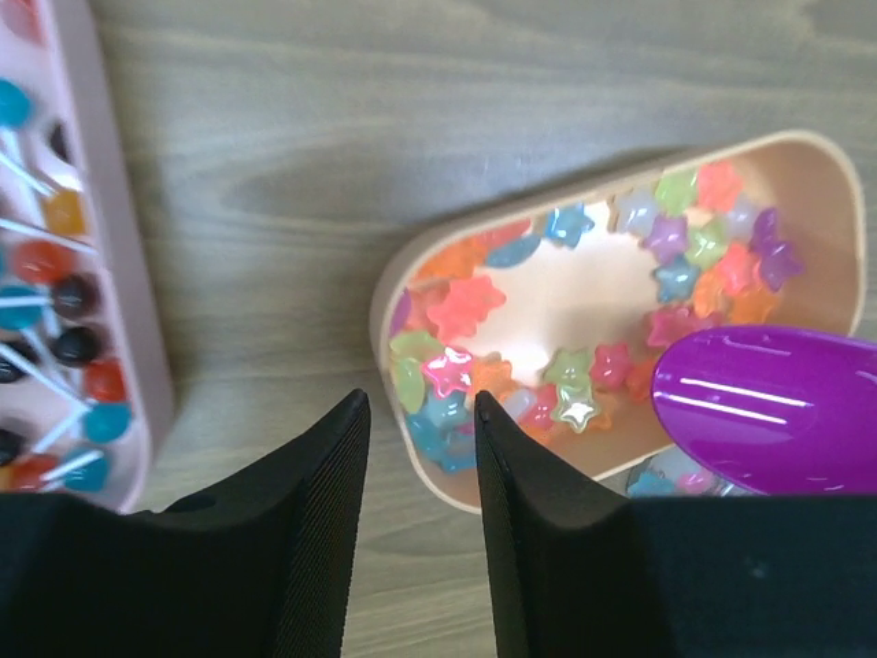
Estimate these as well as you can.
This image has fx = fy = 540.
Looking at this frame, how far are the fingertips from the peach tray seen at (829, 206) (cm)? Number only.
18.0
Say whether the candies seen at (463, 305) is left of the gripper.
no
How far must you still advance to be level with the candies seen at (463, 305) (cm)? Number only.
5.7
